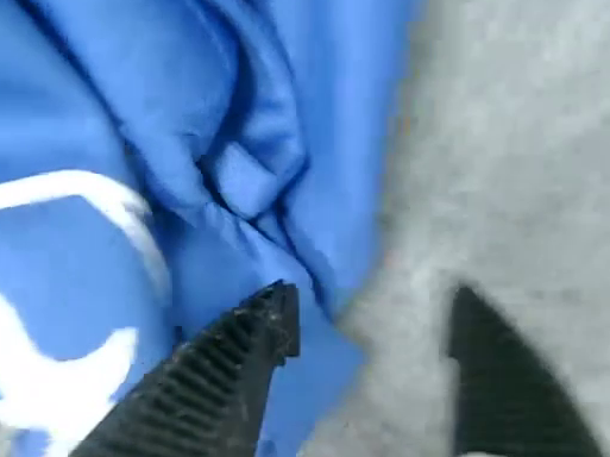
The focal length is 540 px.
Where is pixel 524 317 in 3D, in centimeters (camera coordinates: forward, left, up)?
(17.3, -7.1, -2.9)

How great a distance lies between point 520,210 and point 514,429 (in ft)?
0.290

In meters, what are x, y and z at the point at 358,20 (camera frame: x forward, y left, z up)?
(0.124, -0.012, 0.047)

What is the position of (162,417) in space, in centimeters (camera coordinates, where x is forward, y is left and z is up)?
(8.9, 2.4, -3.1)

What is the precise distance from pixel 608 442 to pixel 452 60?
150 mm

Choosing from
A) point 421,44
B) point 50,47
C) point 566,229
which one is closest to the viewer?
point 50,47

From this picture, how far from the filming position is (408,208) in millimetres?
159

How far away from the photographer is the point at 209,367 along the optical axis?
0.329 feet

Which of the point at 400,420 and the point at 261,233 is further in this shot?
the point at 400,420

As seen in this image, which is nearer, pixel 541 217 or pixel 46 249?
pixel 46 249

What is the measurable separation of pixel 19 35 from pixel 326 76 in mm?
66

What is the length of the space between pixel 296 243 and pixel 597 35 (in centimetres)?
9.5

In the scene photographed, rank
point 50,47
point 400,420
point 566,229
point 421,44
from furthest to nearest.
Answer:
point 400,420
point 566,229
point 421,44
point 50,47

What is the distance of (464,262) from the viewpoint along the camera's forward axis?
6.52 inches

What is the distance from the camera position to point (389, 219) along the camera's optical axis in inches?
6.30

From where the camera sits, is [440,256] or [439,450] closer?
[440,256]

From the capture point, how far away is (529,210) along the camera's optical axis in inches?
6.28

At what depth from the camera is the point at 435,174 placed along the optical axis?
155 mm

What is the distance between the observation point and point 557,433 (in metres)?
0.084

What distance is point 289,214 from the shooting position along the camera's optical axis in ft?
0.487

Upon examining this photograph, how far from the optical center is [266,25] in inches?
5.26

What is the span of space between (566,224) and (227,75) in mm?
108
